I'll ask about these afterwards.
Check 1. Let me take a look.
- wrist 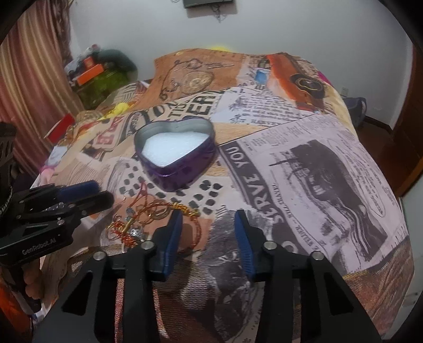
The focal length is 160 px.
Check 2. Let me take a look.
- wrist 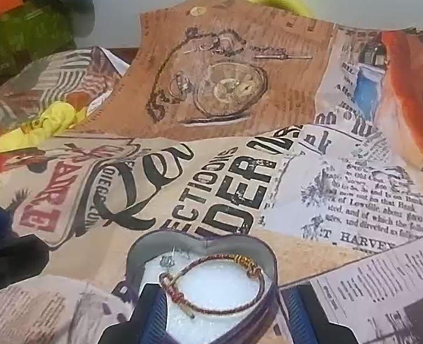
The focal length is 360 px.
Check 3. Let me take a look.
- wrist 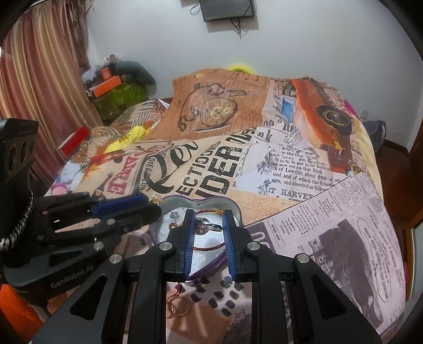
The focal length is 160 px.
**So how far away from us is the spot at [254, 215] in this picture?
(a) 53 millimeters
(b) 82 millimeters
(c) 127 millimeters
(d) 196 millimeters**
(d) 196 millimeters

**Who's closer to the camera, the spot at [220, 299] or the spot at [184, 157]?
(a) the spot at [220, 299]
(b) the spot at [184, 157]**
(a) the spot at [220, 299]

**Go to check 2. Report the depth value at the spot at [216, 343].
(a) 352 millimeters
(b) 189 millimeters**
(b) 189 millimeters

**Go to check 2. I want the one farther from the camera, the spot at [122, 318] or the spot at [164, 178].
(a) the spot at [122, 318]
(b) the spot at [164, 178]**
(b) the spot at [164, 178]

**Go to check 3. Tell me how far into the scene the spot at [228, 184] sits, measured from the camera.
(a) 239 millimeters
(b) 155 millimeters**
(a) 239 millimeters

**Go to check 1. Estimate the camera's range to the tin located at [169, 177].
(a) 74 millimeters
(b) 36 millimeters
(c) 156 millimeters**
(c) 156 millimeters

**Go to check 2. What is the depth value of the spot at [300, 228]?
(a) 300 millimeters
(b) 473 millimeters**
(a) 300 millimeters

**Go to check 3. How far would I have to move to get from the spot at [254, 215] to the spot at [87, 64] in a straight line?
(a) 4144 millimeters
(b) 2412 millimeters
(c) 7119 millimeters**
(b) 2412 millimeters

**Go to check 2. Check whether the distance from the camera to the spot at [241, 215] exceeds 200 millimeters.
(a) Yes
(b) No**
(a) Yes

